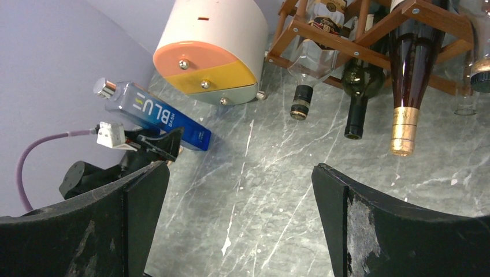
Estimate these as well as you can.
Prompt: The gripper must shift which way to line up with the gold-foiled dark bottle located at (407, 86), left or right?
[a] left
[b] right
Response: [b]

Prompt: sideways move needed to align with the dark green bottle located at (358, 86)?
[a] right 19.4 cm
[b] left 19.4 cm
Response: [a]

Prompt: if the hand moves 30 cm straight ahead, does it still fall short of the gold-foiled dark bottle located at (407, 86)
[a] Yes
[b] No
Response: [b]

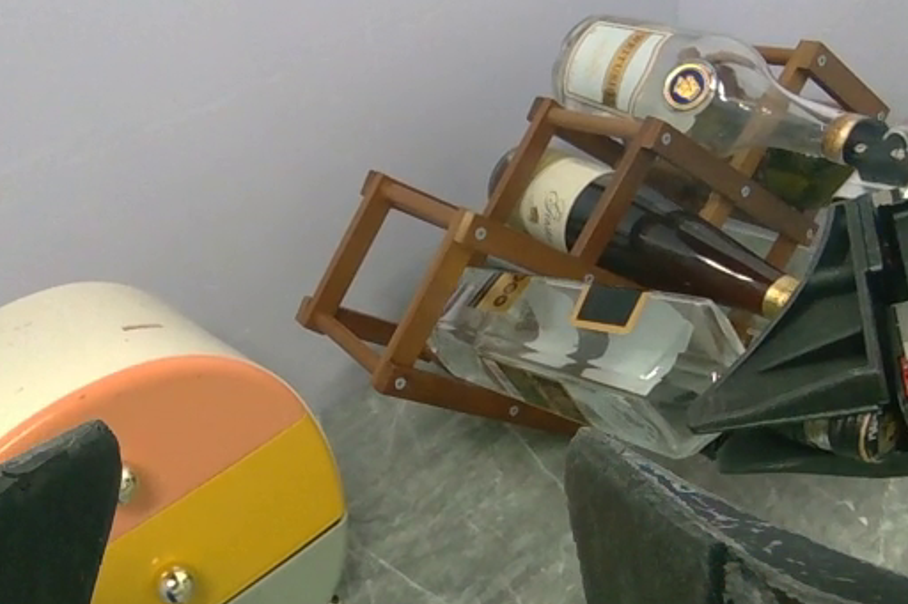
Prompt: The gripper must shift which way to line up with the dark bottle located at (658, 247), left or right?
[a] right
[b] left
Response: [a]

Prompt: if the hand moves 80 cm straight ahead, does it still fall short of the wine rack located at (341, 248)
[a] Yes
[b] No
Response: [b]

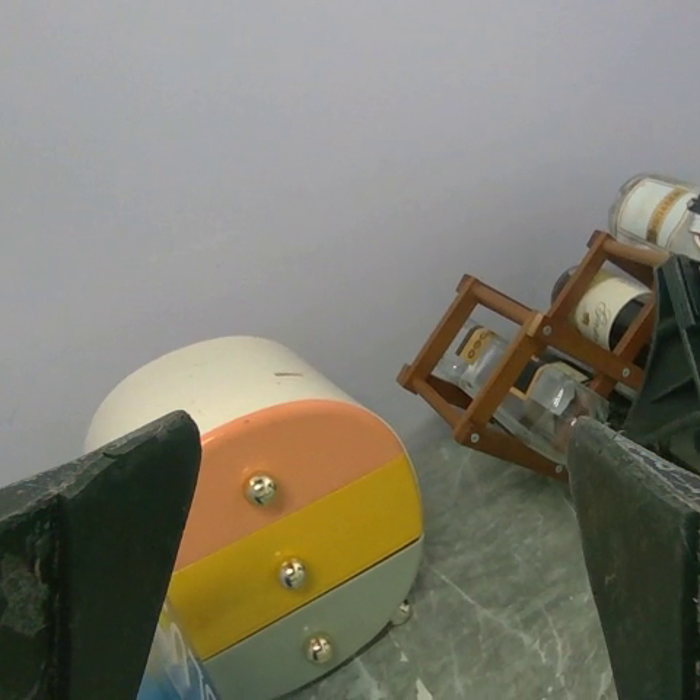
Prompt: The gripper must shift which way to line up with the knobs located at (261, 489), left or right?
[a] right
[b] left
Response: [b]

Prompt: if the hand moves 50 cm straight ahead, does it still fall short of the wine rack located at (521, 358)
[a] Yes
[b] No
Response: [b]

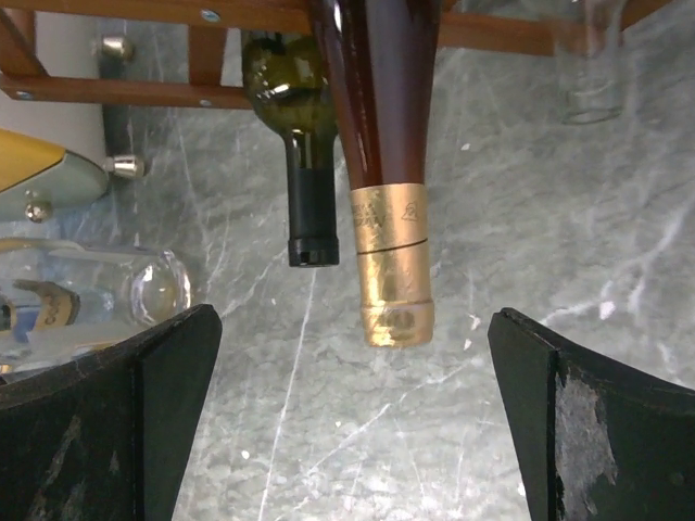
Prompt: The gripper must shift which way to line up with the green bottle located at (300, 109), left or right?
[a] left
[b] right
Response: [a]

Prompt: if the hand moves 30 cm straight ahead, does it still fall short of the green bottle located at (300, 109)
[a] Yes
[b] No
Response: [b]

